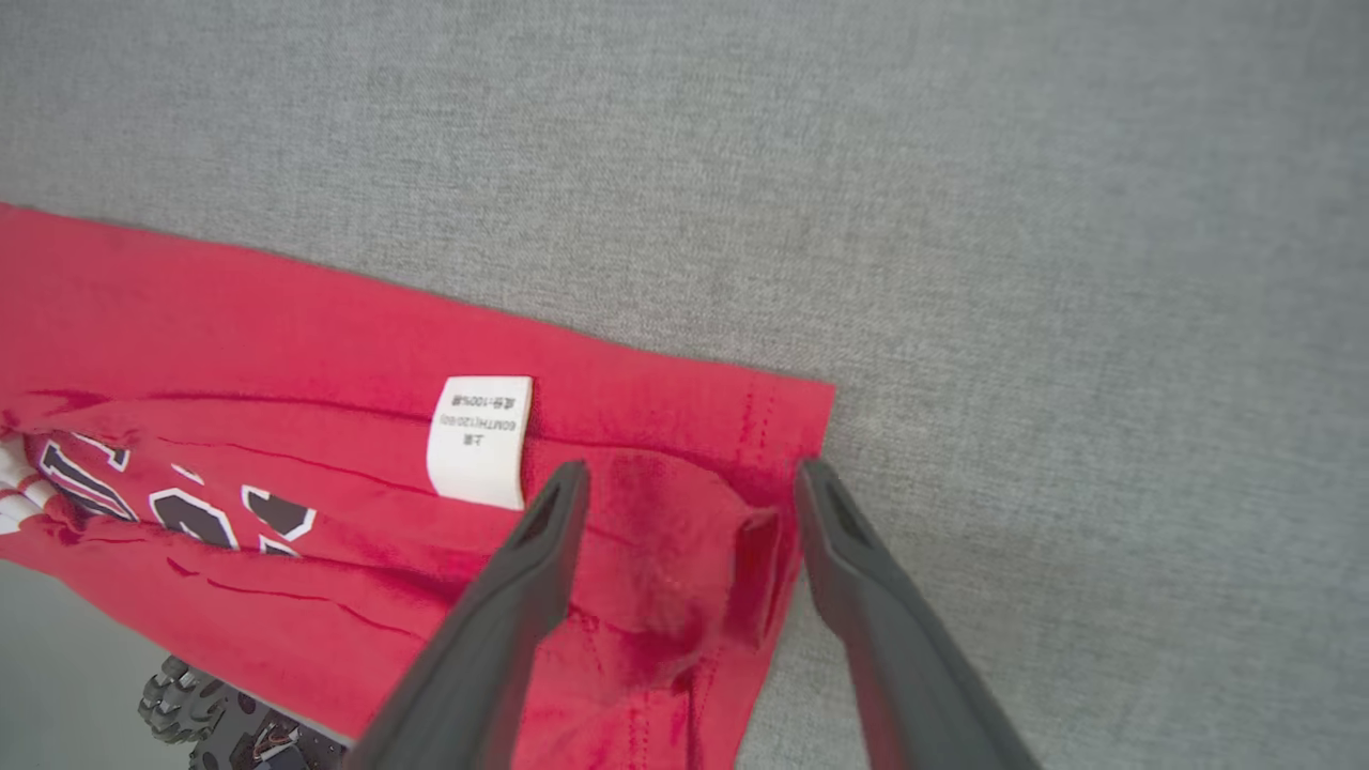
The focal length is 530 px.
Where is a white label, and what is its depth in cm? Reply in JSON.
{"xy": [480, 439], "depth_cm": 12.1}
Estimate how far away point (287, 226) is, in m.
0.146
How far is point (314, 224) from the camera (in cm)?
14.3
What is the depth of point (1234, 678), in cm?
9.7
